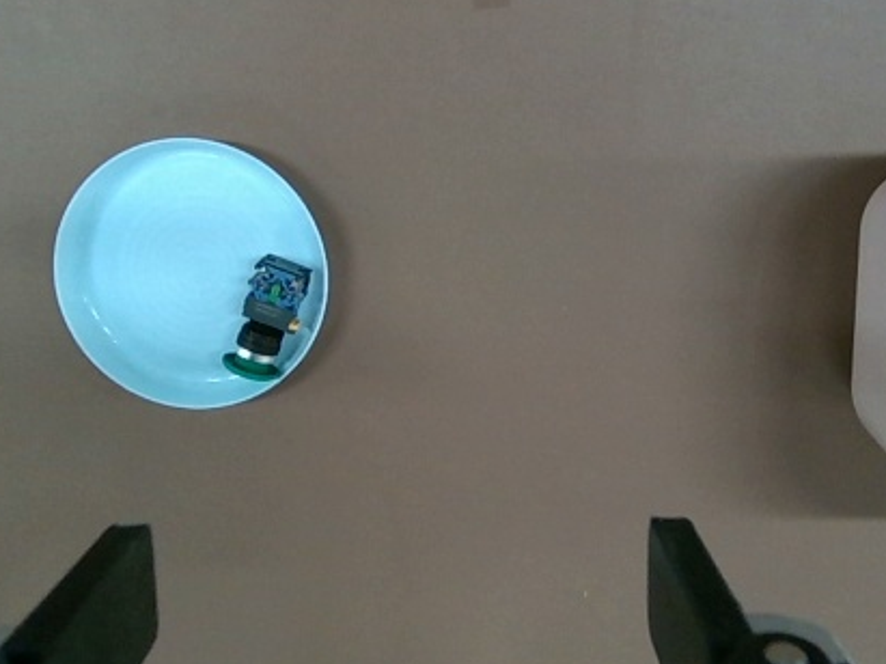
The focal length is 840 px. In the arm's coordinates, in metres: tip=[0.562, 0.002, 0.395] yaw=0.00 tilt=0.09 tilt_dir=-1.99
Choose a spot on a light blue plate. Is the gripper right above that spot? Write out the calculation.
Light blue plate: pixel (167, 227)
Going straight down, the gripper lands at: (465, 212)
Error right in the image ~ -0.202 m
Error up in the image ~ -0.006 m
Image right, in the arm's axes = (cos(yaw), sin(yaw)) = (cos(0.00), sin(0.00)) = (1.000, 0.000)
Image up, in the arm's axes = (-sin(yaw), cos(yaw)) = (0.000, 1.000)
Move = error right * image right + error up * image up = -0.202 * (1.000, 0.000) + (-0.006) * (0.000, 1.000) = (-0.202, -0.006) m
Goal = tip + move = (0.562, 0.002) + (-0.202, -0.006) = (0.360, -0.004) m
Length of the move = sqrt((-0.202)**2 + (-0.006)**2) = 0.202 m
Lined up (within 0.02 m)? 0.202 >= 0.02, so no
